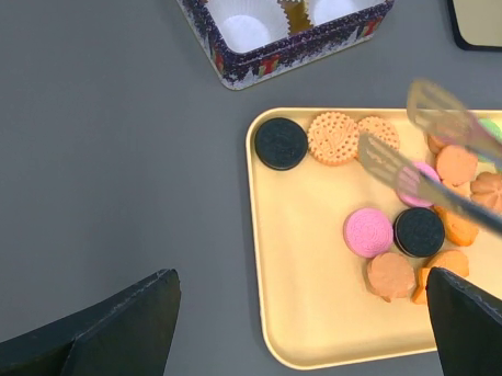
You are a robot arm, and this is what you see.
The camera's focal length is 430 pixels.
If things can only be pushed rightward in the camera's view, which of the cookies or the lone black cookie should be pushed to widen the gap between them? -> the cookies
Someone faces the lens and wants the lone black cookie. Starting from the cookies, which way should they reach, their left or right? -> right
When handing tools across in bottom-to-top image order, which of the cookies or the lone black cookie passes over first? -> the cookies
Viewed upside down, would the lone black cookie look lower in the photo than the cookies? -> yes
